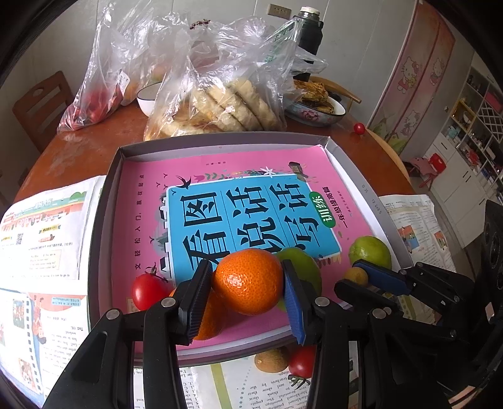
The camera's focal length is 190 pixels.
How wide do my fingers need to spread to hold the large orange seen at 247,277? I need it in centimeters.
4.0 cm

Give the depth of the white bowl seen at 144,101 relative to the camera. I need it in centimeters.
24.3 cm

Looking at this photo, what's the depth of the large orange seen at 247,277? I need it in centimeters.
9.8 cm

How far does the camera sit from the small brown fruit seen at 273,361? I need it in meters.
0.107 m

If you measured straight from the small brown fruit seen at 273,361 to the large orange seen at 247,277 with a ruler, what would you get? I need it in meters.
0.072 m

